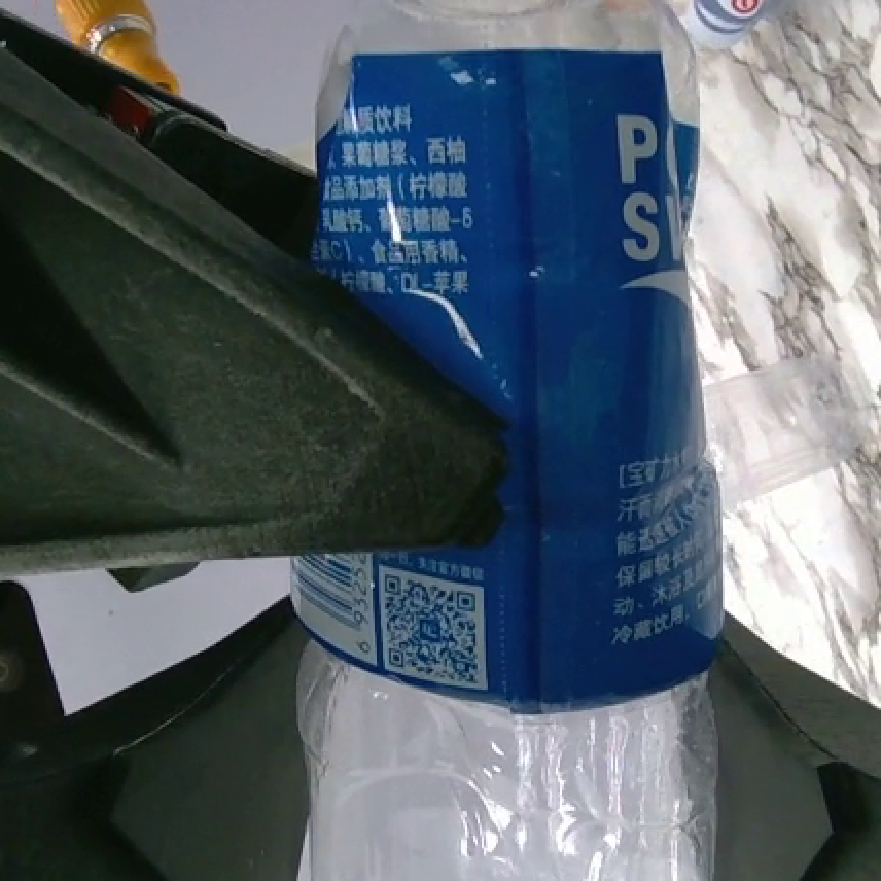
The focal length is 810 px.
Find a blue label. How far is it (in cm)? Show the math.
Position in the image: (503, 215)
Edges: (508, 52), (508, 705)
Apparent span = 705 - 52 = 653 px
Actual span ≈ 7.2 cm
Depth = focal length × actual span / apparent span = 810 × 7.2 / 653 = 8.9 cm
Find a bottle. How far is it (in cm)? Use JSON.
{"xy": [431, 674], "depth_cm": 9.8}
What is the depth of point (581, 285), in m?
0.088
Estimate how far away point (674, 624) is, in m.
0.100
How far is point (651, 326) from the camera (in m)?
0.092
